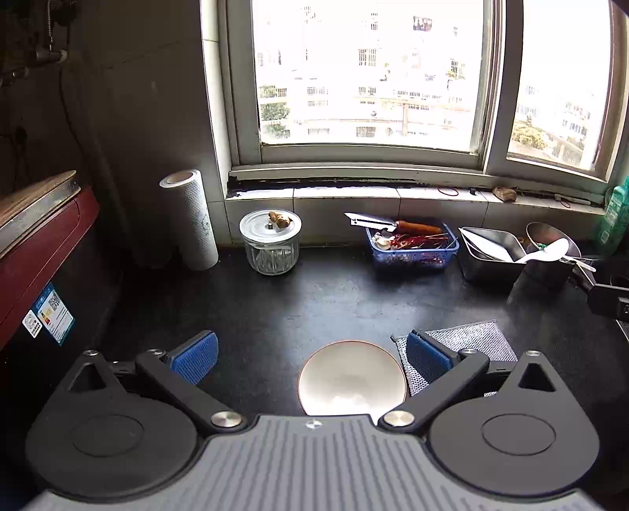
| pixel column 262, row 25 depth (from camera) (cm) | 41.6 |
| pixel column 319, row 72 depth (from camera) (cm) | 48.4 |
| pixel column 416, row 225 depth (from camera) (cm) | 52.2 |
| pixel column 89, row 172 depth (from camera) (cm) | 40.9 |
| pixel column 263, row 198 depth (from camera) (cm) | 52.1 |
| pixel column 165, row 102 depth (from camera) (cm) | 38.6 |
